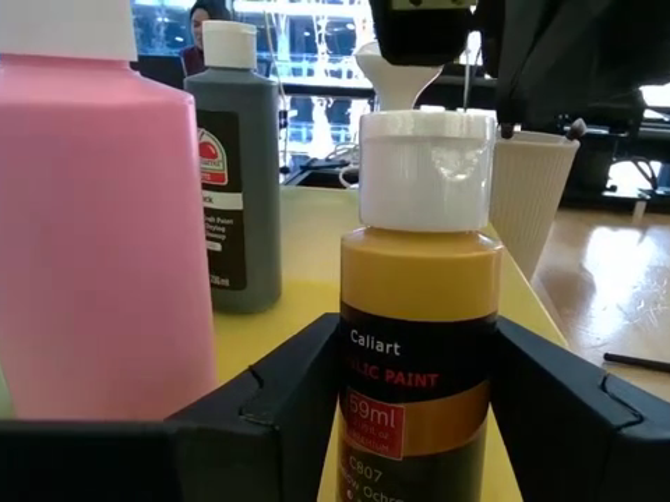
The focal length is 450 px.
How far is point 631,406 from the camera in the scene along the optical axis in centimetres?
6.0

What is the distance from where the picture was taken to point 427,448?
0.278 ft

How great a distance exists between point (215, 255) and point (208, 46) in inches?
4.36

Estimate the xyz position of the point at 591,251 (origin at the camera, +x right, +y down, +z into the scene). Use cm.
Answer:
(23.1, 0.1, 39.0)

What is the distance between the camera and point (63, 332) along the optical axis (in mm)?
116

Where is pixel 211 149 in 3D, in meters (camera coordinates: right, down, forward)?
(-0.064, -0.053, 0.241)

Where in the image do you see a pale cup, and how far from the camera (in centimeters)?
[531, 195], 29.3 centimeters

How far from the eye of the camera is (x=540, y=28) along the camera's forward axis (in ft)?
0.484

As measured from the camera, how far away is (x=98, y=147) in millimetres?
102

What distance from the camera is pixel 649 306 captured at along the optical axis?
296 mm

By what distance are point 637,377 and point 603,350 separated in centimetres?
2.4

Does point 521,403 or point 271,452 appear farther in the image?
point 521,403

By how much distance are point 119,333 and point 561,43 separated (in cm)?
15.0

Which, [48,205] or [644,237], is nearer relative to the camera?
[48,205]

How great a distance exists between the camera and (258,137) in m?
0.245

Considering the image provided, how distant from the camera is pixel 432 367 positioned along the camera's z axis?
0.082 metres

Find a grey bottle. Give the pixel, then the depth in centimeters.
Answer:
[237, 176], 24.7 centimeters

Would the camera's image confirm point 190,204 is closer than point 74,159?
No

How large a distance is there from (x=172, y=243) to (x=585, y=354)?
0.742ft
